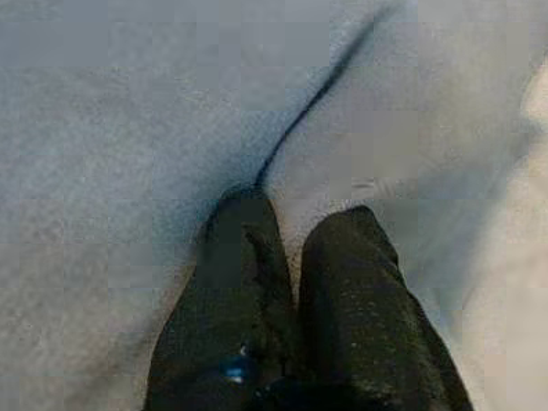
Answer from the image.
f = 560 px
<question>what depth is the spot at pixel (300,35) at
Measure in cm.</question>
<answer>About 10.7 centimeters</answer>
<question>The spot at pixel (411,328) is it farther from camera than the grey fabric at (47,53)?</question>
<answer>No</answer>
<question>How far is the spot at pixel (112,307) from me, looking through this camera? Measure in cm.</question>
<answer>About 7.8 centimeters</answer>
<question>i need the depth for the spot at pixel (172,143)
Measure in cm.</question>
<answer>About 9.1 centimeters</answer>
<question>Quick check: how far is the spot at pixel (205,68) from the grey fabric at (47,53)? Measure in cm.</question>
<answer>About 2.7 centimeters</answer>
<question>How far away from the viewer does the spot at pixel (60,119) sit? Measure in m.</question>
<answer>About 0.086 meters</answer>
